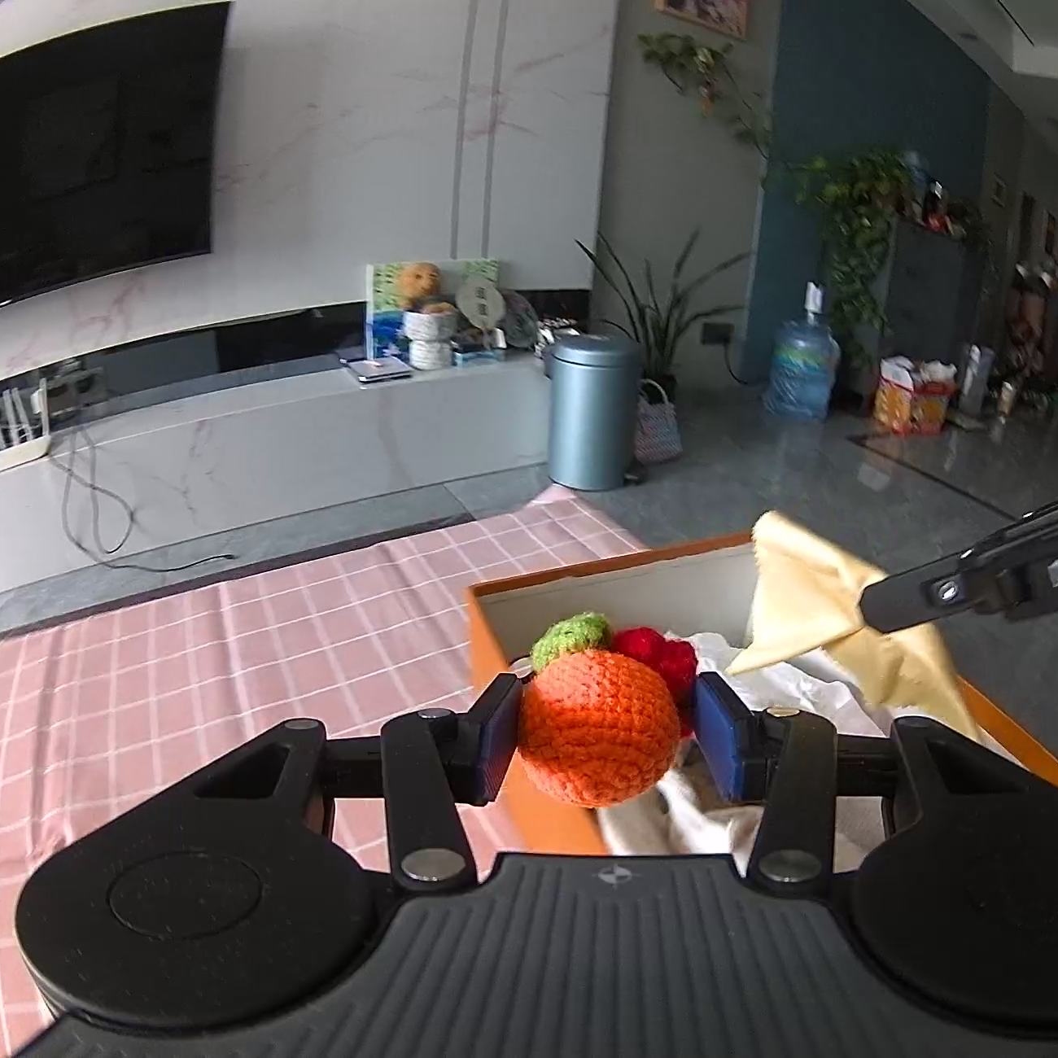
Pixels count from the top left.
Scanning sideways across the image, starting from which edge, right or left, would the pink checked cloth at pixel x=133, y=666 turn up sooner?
left

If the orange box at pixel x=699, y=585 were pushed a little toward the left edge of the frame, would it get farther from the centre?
no

